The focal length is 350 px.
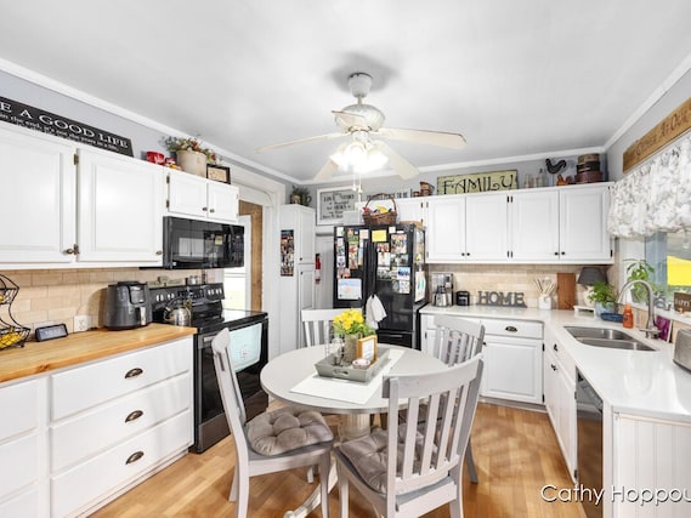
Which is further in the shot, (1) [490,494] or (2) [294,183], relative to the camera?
(2) [294,183]

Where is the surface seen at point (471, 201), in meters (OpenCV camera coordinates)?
(1.33, -0.60, 3.62)

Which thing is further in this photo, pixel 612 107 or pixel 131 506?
pixel 612 107

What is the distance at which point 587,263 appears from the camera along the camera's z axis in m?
3.31

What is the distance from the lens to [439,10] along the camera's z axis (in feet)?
4.97

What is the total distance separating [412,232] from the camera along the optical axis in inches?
132

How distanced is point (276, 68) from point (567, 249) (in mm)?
3004

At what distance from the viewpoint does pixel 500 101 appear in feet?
7.86

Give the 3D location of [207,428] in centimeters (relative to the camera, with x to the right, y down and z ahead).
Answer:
(-100, 122, 251)

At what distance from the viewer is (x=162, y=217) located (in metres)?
2.55

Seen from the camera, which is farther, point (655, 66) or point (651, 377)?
point (655, 66)

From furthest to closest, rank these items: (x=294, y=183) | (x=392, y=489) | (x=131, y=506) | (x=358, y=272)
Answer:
(x=294, y=183) → (x=358, y=272) → (x=131, y=506) → (x=392, y=489)

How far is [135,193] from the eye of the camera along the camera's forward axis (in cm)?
238

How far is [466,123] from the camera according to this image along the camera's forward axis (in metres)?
2.78

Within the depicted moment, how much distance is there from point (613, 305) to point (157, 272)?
387 cm

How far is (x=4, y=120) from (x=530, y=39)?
2.85 m

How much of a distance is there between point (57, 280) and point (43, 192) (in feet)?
2.08

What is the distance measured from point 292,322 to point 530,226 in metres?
2.85

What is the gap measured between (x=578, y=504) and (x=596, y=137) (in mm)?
2922

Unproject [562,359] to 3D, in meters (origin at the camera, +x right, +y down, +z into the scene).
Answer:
(1.43, 0.66, 2.25)

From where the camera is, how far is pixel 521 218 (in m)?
3.43

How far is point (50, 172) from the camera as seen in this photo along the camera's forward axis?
1.95m

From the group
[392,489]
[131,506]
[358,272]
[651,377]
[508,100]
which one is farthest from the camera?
[358,272]
